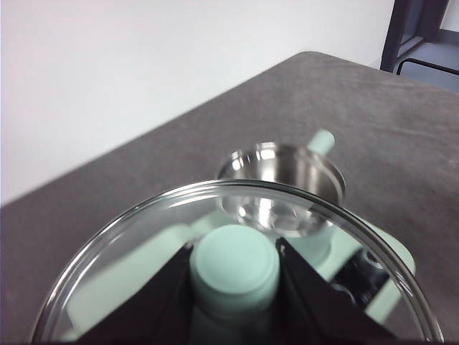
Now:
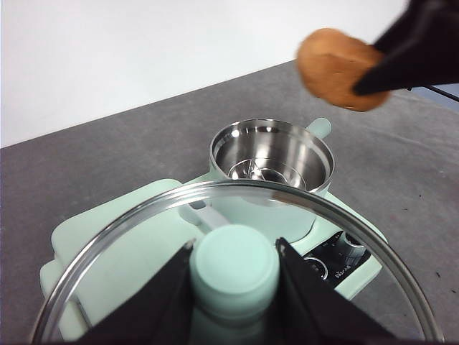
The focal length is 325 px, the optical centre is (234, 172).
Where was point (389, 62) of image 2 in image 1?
moved
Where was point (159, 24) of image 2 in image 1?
[141, 53]
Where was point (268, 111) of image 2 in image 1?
[265, 123]
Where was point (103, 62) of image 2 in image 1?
[90, 101]
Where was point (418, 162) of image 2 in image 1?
[426, 155]
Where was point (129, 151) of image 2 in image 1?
[130, 189]
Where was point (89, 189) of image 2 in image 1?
hidden
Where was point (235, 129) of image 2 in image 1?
[236, 158]
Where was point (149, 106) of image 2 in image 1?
[143, 135]
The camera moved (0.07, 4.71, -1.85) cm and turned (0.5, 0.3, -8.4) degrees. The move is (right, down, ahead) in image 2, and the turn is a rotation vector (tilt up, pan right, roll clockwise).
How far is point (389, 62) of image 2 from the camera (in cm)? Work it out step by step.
Same point in image 1: it moved, so can't triangulate
Depth ≈ 17.4 cm
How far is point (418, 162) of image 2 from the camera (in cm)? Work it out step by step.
Same point in image 1: (426, 155)
Lens distortion: small
Corrected for the turn = (426, 155) rotated by (-0.5, -0.3, 8.4) degrees = (424, 186)
Disparity in y = 186 - 162 = 24 px
Pixels from centre = 186 - 172 = 14 px
Depth = (focal length * move down - pixels from centre * move ahead) / disparity = (325 * 4.71 - 14 * (-1.85)) / 24 = (1530.75 - (-25.9)) / 24 = 1556.65 / 24 = 64.9 cm
